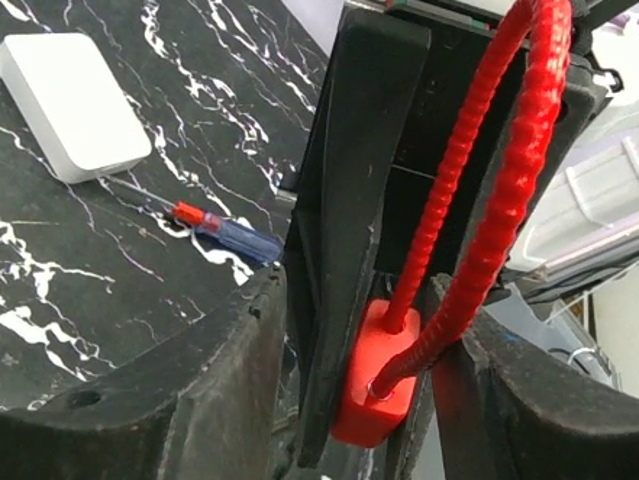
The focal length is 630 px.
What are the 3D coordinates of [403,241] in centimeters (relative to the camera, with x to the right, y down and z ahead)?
(2.9, 0.0, 21.3)

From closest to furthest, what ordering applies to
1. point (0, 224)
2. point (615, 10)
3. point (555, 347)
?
point (615, 10) < point (0, 224) < point (555, 347)

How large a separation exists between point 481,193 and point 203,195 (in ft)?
1.250

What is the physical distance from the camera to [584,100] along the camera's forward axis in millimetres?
156

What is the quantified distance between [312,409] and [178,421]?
0.106 m

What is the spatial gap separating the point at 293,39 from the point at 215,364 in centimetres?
70.0

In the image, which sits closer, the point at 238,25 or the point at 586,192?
the point at 586,192

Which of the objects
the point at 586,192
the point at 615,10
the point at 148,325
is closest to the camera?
the point at 615,10

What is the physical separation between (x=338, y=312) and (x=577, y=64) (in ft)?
0.302

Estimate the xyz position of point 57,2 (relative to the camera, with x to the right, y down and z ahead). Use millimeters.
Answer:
(-205, -186, 494)

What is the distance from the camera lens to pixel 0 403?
1.141 feet

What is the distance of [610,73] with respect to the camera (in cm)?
30.2

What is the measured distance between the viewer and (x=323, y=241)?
173 mm

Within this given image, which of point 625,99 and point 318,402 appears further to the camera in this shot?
point 625,99

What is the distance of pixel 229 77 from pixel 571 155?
0.338 m

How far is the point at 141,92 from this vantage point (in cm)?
52.1

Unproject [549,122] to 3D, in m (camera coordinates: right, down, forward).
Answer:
(0.030, -0.015, 0.079)

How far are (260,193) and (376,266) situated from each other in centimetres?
36.5

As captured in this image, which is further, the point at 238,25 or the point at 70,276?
the point at 238,25

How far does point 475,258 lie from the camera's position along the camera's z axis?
88 millimetres

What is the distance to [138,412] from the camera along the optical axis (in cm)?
6.8

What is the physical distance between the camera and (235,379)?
0.090 m

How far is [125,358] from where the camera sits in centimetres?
41.1
